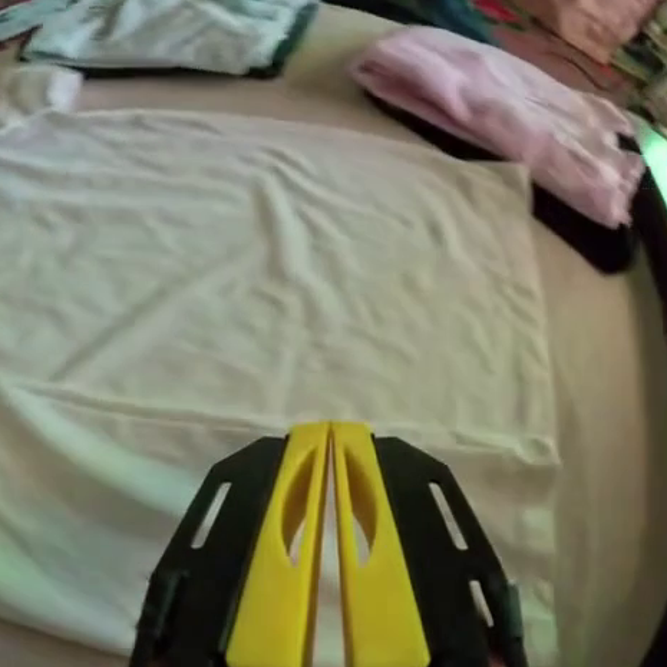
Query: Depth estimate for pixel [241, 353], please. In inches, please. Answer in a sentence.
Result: Seen from the camera, pixel [241, 353] lies at a depth of 9.6 in.
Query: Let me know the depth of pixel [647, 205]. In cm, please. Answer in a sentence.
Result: In this image, the depth of pixel [647, 205] is roughly 38.4 cm.
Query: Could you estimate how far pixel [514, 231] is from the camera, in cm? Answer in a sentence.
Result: In this image, the depth of pixel [514, 231] is roughly 34.4 cm.
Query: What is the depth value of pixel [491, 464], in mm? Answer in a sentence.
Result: From the viewpoint of this photo, pixel [491, 464] is 231 mm away.
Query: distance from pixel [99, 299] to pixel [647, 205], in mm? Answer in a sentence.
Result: Pixel [647, 205] lies at a distance from pixel [99, 299] of about 551 mm.
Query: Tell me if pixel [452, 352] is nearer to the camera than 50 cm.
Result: yes
